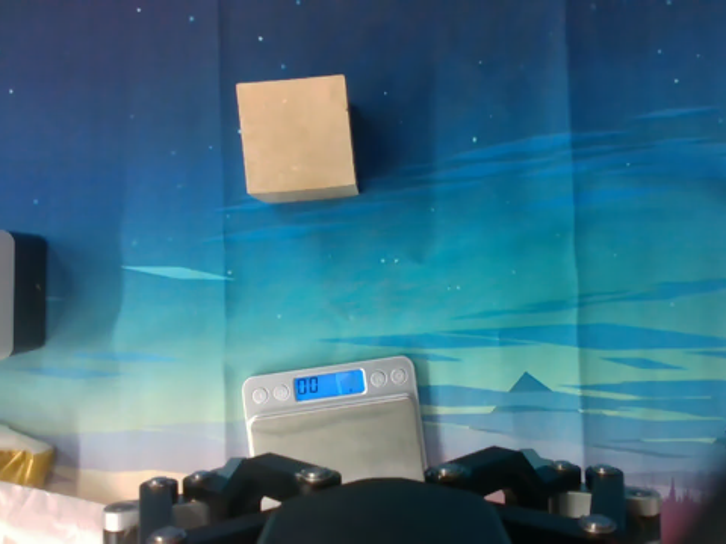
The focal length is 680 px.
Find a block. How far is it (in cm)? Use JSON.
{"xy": [300, 138], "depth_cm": 36.9}
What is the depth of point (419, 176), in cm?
42.8
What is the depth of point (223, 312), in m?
0.425
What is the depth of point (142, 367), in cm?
42.4
